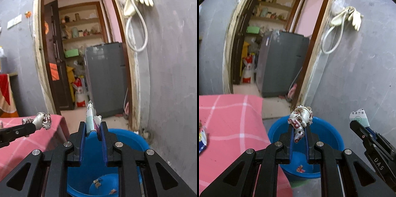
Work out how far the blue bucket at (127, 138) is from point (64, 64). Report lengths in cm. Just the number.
144.3
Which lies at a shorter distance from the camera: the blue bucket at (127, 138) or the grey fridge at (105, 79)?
blue bucket
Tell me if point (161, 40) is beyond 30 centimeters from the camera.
Yes.
